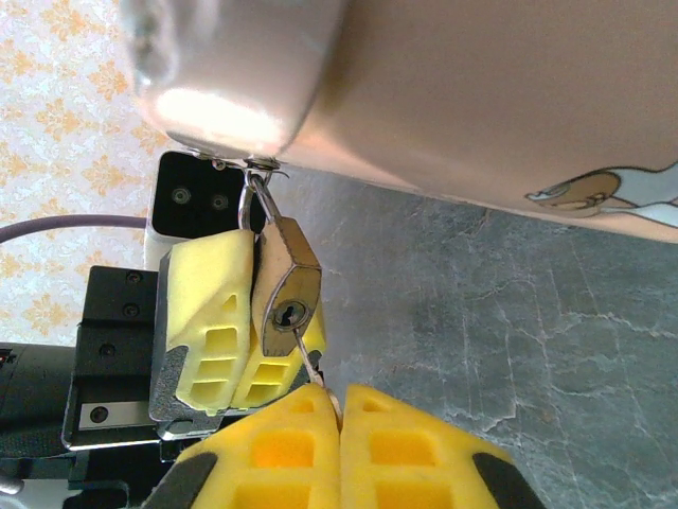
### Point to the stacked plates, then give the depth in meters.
not visible

